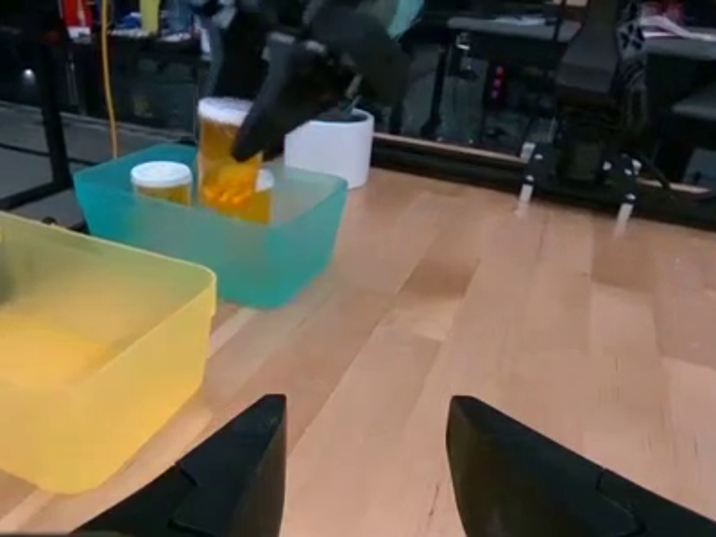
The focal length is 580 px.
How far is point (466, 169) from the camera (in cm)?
69.3
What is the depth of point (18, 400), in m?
0.223
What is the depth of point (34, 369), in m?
0.336
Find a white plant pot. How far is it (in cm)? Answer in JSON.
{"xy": [335, 142], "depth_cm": 62.2}
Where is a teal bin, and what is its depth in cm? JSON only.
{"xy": [256, 244], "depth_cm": 38.0}
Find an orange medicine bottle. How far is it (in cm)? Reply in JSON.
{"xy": [230, 161], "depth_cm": 38.9}
